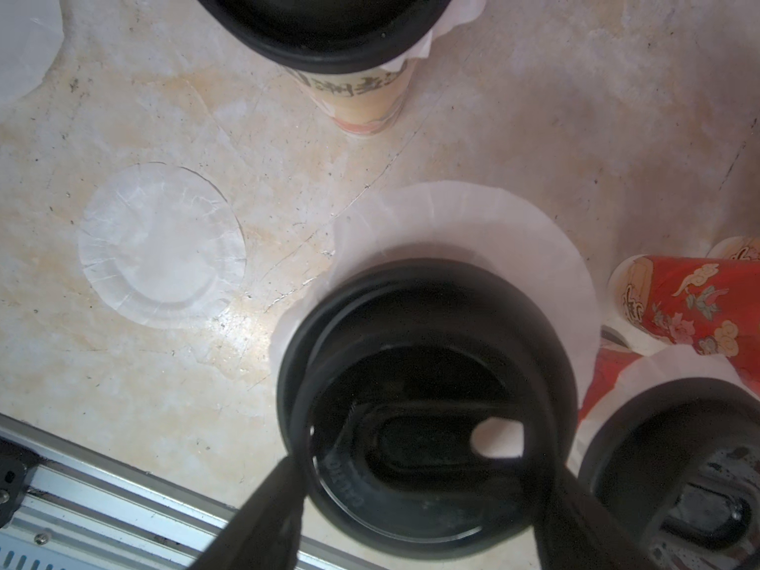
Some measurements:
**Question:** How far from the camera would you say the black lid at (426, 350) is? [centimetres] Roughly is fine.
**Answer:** Estimated at 9 centimetres.

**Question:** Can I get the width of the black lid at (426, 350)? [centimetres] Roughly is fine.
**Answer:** My estimate is 8 centimetres.

